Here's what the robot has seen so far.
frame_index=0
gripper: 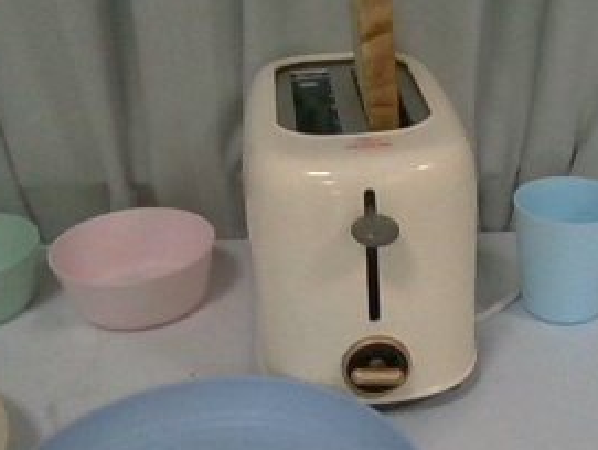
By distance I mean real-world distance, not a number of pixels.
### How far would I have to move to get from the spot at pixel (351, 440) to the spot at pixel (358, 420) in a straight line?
1 cm

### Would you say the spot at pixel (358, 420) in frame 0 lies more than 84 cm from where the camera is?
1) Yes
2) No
2) No

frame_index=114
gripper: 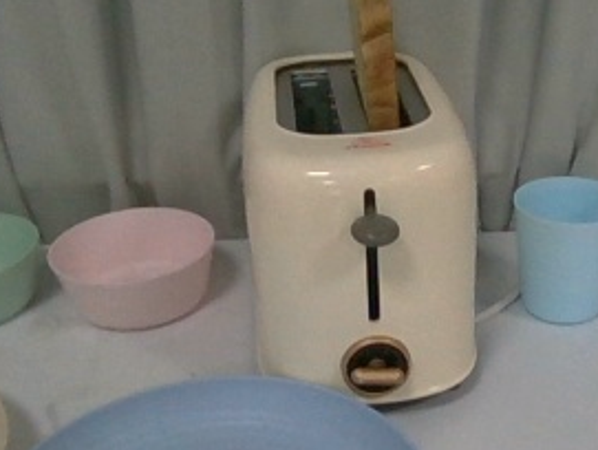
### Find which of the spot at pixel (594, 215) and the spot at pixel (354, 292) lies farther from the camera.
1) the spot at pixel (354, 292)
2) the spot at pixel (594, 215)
2) the spot at pixel (594, 215)

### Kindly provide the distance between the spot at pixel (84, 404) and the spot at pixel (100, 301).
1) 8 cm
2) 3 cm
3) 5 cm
1) 8 cm

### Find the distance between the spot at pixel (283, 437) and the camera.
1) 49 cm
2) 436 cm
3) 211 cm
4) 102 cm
1) 49 cm

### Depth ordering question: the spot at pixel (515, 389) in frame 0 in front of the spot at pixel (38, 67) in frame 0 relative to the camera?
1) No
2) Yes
2) Yes

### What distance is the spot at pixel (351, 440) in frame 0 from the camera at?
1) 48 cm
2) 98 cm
1) 48 cm

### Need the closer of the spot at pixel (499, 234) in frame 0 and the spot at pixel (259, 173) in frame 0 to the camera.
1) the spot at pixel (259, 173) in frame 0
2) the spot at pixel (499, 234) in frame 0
1) the spot at pixel (259, 173) in frame 0

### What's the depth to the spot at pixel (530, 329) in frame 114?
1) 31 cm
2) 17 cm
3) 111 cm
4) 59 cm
4) 59 cm

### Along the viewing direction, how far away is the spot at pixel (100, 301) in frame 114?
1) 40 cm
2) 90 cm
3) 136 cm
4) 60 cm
4) 60 cm

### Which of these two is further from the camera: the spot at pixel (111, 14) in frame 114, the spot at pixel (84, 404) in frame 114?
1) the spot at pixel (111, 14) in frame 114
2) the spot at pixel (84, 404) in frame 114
1) the spot at pixel (111, 14) in frame 114

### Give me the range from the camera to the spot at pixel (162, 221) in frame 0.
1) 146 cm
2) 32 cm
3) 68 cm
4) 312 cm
3) 68 cm

